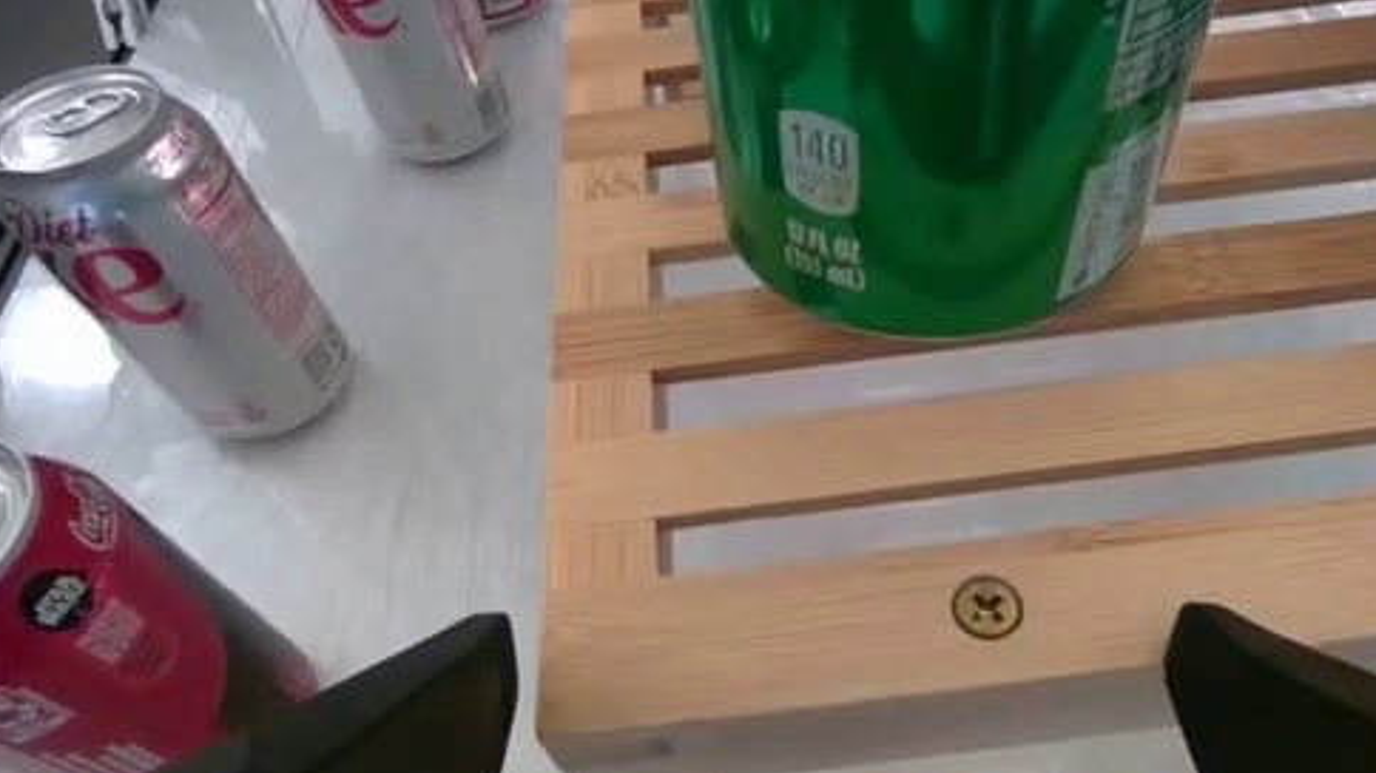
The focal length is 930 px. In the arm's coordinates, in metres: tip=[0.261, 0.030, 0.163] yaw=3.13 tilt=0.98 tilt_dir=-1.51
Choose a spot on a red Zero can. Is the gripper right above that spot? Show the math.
Red Zero can: pixel (69, 660)
Going straight down, the gripper lands at: (863, 693)
Error right in the picture ≈ -0.170 m
Error up in the picture ≈ 0.040 m
Picture right, in the arm's axes = (cos(yaw), sin(yaw)) = (cos(3.13), sin(3.13)) = (-1.000, 0.012)
Picture up, in the arm's axes = (-sin(yaw), cos(yaw)) = (-0.012, -1.000)
Move = error right × picture right + error up × picture up = -0.170 × (-1.000, 0.012) + 0.040 × (-0.012, -1.000) = (0.170, -0.042) m
Target = tip + move = (0.261, 0.030) + (0.170, -0.042) = (0.431, -0.012) m
Length of the move = √(0.170² + (-0.042)²) = 0.175 m
Lined up (within 0.02 m)? 0.175 ≥ 0.02, so no
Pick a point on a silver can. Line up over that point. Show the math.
Silver can: pixel (436, 52)
Going straight down, the gripper lands at: (863, 693)
Error right in the picture ≈ -0.173 m
Error up in the picture ≈ 0.359 m
Picture right, in the arm's axes = (cos(yaw), sin(yaw)) = (cos(3.13), sin(3.13)) = (-1.000, 0.012)
Picture up, in the arm's axes = (-sin(yaw), cos(yaw)) = (-0.012, -1.000)
Move = error right × picture right + error up × picture up = -0.173 × (-1.000, 0.012) + 0.359 × (-0.012, -1.000) = (0.169, -0.361) m
Target = tip + move = (0.261, 0.030) + (0.169, -0.361) = (0.430, -0.331) m
Length of the move = √(0.169² + (-0.361)²) = 0.399 m
Lined up to begin with (within 0.02 m)? 0.399 ≥ 0.02, so no
